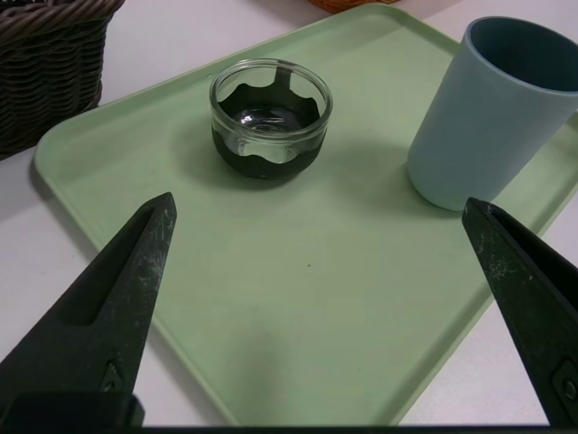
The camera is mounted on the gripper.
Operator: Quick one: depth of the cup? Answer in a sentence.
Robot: Its depth is about 10.9 inches.
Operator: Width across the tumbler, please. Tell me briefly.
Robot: The tumbler: about 2.6 inches.
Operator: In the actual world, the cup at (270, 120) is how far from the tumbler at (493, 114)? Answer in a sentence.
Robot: It's about 5.6 inches.
